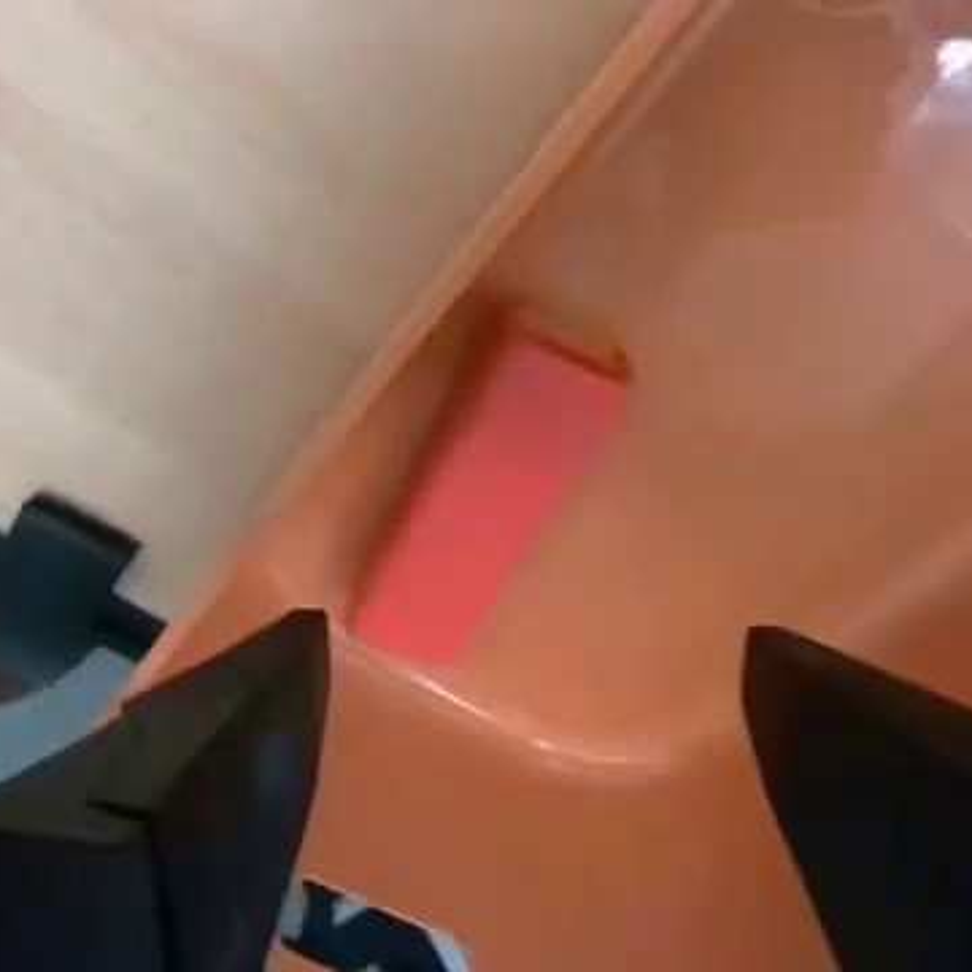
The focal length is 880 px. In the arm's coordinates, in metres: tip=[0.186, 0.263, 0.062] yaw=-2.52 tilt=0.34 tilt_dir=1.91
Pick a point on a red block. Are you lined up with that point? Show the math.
Red block: at (481, 508)
Spot straight below the gripper: (550, 421)
Error right in the picture ≈ -0.011 m
Error up in the picture ≈ -0.019 m
Picture right, in the arm's axes = (cos(yaw), sin(yaw)) = (cos(-2.52), sin(-2.52)) = (-0.813, -0.582)
Picture up, in the arm's axes = (-sin(yaw), cos(yaw)) = (0.582, -0.813)
Move = error right × picture right + error up × picture up = -0.011 × (-0.813, -0.582) + (-0.019) × (0.582, -0.813) = (-0.002, 0.022) m
Target = tip + move = (0.186, 0.263) + (-0.002, 0.022) = (0.184, 0.285) m
Length of the move = √((-0.002)² + 0.022²) = 0.022 m
Lined up (within 0.02 m)? 0.022 ≥ 0.02, so no
